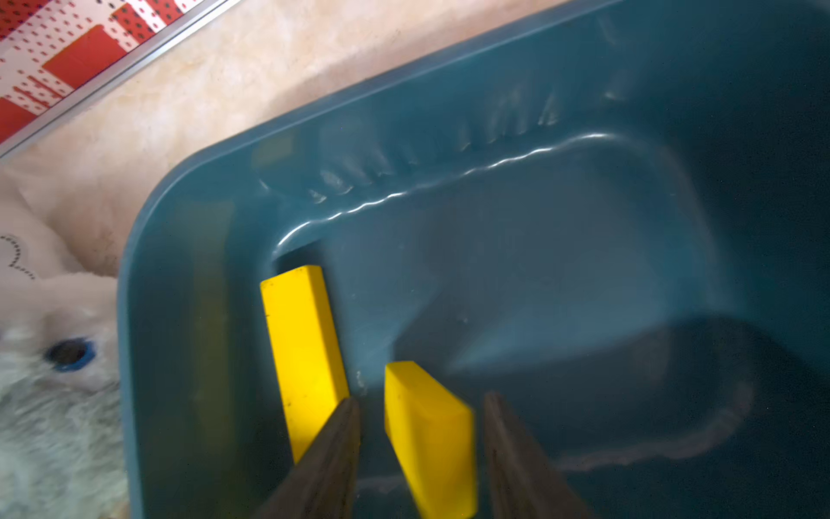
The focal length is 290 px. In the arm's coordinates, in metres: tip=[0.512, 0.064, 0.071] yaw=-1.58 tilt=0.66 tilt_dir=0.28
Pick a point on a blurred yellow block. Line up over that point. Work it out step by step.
Blurred yellow block: pixel (431, 435)
Going straight down, the gripper lands at: (419, 421)
Offset right in the picture: about 0.006 m
Offset up in the picture: about 0.000 m
Picture right, in the arm's axes = (cos(yaw), sin(yaw)) = (cos(-1.58), sin(-1.58)) = (-0.009, -1.000)
Picture up, in the arm's axes = (-sin(yaw), cos(yaw)) = (1.000, -0.009)
Move = offset right * picture right + offset up * picture up = 0.006 * (-0.009, -1.000) + 0.000 * (1.000, -0.009) = (0.000, -0.006) m
Target = tip + move = (0.512, 0.064) + (0.000, -0.006) = (0.512, 0.058) m
Length of the move = sqrt(0.000^2 + (-0.006)^2) = 0.006 m
Lined up already (within 0.02 m)? 0.006 < 0.02, so yes
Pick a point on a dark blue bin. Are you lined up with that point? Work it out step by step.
Dark blue bin: pixel (448, 113)
Going straight down, the gripper lands at: (419, 421)
Offset right in the picture: about 0.010 m
Offset up in the picture: about 0.105 m
Picture right, in the arm's axes = (cos(yaw), sin(yaw)) = (cos(-1.58), sin(-1.58)) = (-0.009, -1.000)
Picture up, in the arm's axes = (-sin(yaw), cos(yaw)) = (1.000, -0.009)
Move = offset right * picture right + offset up * picture up = 0.010 * (-0.009, -1.000) + 0.105 * (1.000, -0.009) = (0.105, -0.011) m
Target = tip + move = (0.512, 0.064) + (0.105, -0.011) = (0.617, 0.053) m
Length of the move = sqrt(0.105^2 + (-0.011)^2) = 0.106 m
Lined up (within 0.02 m)? 0.106 >= 0.02, so no
